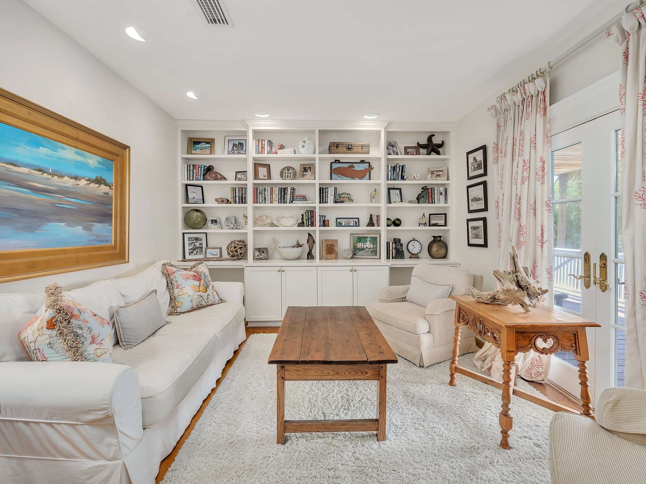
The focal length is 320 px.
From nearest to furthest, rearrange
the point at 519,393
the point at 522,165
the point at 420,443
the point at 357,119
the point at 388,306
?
the point at 420,443
the point at 519,393
the point at 522,165
the point at 388,306
the point at 357,119

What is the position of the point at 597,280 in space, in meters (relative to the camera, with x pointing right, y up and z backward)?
(1.77, -0.25, -2.03)

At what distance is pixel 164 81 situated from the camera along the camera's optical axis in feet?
9.26

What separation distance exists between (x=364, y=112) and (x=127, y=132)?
243cm

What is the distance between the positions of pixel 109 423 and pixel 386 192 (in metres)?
3.58

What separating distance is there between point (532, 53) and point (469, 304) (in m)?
1.97

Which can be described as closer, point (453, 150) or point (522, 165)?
point (522, 165)

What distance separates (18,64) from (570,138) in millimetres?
3564

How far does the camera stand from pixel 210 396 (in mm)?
2298

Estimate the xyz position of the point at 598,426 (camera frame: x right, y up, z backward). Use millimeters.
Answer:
(997, -666, -1139)

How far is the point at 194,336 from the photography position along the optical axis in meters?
2.18

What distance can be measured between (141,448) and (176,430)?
15.3 inches

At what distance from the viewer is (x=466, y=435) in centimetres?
182

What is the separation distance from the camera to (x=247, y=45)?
2.28 meters

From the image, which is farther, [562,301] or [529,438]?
[562,301]

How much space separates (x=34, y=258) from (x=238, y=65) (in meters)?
1.98

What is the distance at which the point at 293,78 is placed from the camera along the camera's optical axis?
2785mm

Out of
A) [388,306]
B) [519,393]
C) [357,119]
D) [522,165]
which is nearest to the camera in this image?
[519,393]

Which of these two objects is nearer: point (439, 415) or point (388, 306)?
point (439, 415)

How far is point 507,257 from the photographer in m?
2.79

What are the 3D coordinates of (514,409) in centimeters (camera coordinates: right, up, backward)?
(128, -111, -209)

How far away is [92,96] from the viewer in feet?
7.91

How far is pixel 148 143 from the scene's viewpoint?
3224mm
